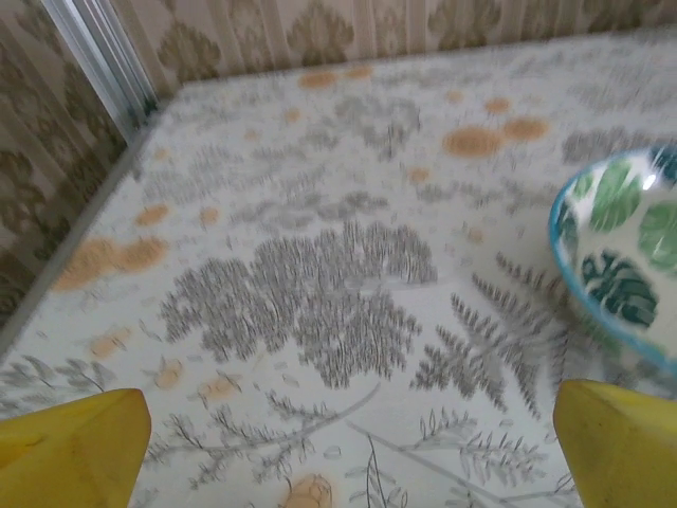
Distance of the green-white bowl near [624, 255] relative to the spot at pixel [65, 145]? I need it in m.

Roughly 0.447 m

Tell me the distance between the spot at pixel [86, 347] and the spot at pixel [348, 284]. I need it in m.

Roughly 0.148 m

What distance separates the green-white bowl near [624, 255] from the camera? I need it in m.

Roughly 0.195 m

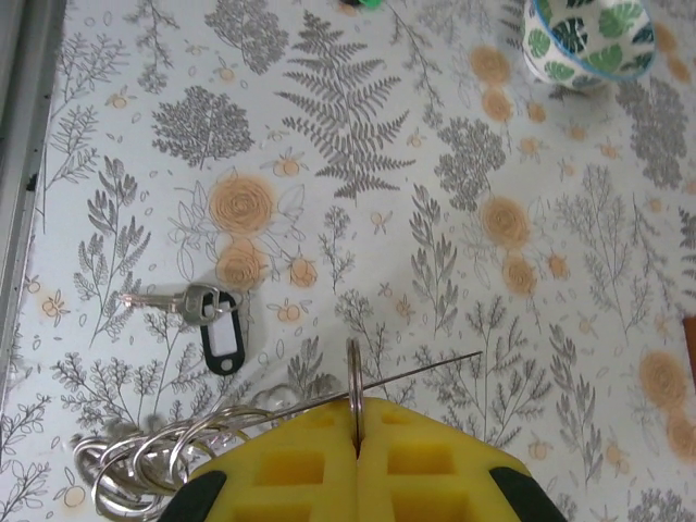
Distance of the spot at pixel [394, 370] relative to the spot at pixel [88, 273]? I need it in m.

Roughly 0.187 m

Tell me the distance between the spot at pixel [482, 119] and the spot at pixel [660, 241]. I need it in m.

Roughly 0.191 m

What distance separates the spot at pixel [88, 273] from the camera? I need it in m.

Roughly 0.234 m

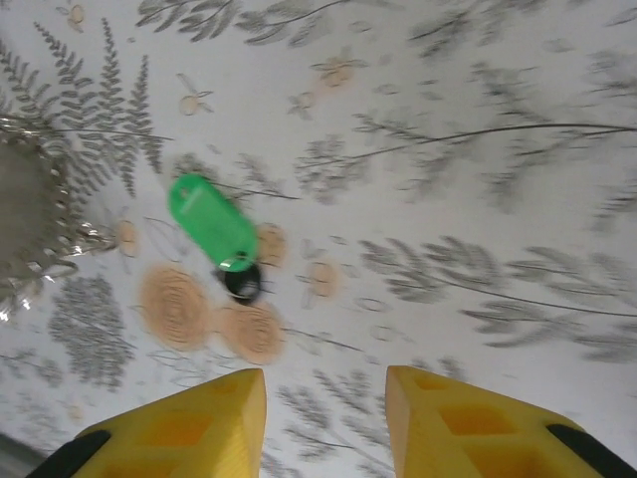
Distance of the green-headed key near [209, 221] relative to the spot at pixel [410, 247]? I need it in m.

Roughly 0.081 m

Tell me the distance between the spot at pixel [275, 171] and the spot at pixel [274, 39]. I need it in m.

Roughly 0.048 m

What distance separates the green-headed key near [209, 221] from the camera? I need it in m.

Roughly 0.159 m

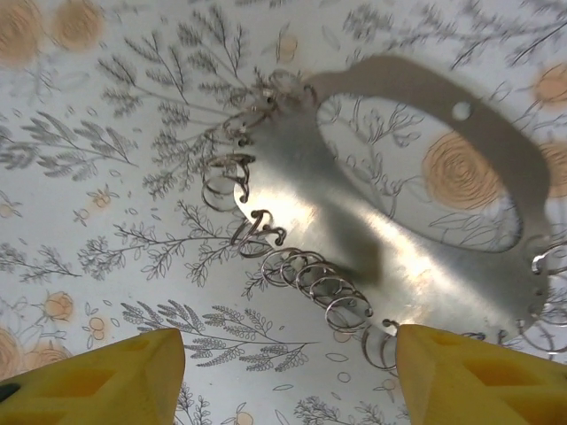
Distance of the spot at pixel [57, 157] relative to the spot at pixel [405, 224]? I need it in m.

Roughly 0.196 m

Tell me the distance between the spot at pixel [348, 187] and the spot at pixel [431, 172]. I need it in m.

Roughly 0.041 m

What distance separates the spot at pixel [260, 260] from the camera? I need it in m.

Roughly 0.183 m

